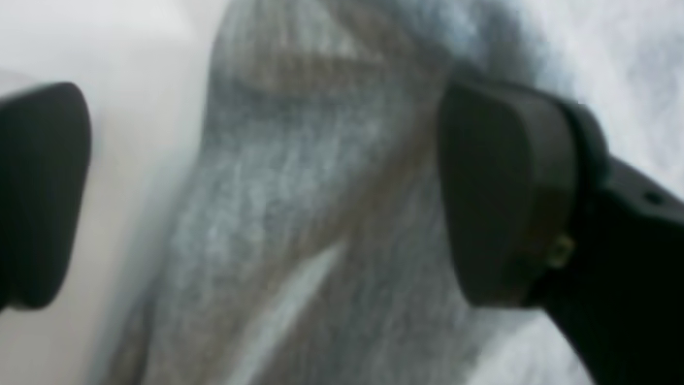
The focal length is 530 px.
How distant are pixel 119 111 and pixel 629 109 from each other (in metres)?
0.127

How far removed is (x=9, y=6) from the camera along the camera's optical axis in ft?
0.392

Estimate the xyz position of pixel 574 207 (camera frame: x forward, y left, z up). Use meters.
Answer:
(0.076, -0.031, -0.002)

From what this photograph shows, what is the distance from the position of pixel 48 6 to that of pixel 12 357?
0.289 ft

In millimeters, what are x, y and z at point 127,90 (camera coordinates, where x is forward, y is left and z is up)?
(129, 55, 26)

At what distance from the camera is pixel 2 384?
12.4cm

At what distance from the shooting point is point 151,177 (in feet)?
0.427

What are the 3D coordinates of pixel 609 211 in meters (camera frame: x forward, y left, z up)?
(0.073, -0.034, -0.002)

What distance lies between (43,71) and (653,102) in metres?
0.153

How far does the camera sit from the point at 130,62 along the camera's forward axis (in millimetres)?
129

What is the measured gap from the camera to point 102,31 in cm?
12.6

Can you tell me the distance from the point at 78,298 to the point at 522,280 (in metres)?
0.103

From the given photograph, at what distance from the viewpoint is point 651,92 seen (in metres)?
0.140

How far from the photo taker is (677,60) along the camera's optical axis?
143 mm

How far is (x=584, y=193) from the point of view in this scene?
0.246ft

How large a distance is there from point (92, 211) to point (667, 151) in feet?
0.475

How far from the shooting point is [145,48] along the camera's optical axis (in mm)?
129
